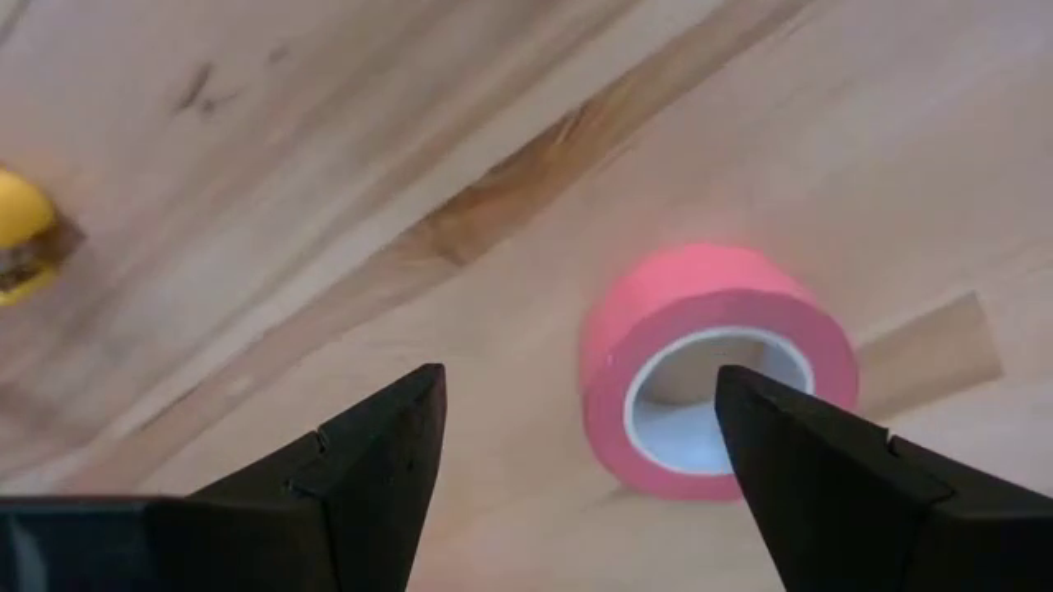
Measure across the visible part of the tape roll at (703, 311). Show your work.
Actual size: about 6.0 cm
Edges: (595, 455), (804, 289)
Size in the image = sqrt((804 - 595)^2 + (455 - 289)^2) = 267 px
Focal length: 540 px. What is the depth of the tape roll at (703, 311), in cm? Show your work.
Depth = focal length * actual size / size in the image = 540 * 6.0 / 267 = 12.1 cm
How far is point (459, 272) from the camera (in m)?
0.14
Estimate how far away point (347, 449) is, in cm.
6.8
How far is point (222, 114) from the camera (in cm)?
11.5
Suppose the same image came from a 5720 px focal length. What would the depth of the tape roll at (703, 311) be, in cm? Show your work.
Depth = focal length * actual size / size in the image = 5720 * 6.0 / 267 = 128.5 cm
